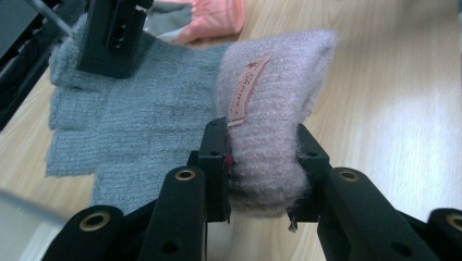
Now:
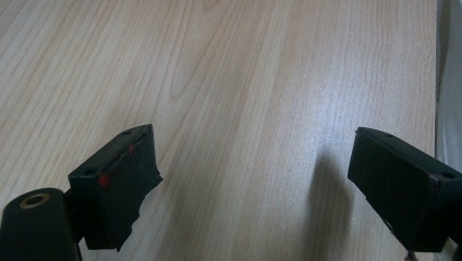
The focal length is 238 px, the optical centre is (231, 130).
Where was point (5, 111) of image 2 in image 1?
hidden
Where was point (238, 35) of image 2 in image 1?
[334, 126]
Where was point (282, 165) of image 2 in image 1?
hidden
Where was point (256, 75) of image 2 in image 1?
[348, 149]
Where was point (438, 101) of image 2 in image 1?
out of view
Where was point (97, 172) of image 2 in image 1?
on the gripper
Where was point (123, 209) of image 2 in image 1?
on the gripper
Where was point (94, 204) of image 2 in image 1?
on the gripper
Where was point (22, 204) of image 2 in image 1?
on the gripper
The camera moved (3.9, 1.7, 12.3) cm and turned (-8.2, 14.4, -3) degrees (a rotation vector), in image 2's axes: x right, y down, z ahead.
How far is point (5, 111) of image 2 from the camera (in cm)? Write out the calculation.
In image 1: hidden, so can't triangulate
Depth by eye ~ 12.0 cm
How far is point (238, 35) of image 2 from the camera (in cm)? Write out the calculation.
In image 1: (334, 126)
Lens distortion: small
With the camera's turn undone = (334, 126) rotated by (8.2, -14.4, 3) degrees = (270, 97)
Shift in y = 97 - 35 = 62 px
Pixels from centre = 97 - 130 = -33 px
Depth = (focal length * move down - pixels from centre * move ahead) / shift = (238 * 1.7 - (-33) * 12.3) / 62 = (404.6 - (-405.9)) / 62 = 810.5 / 62 = 13.1 cm
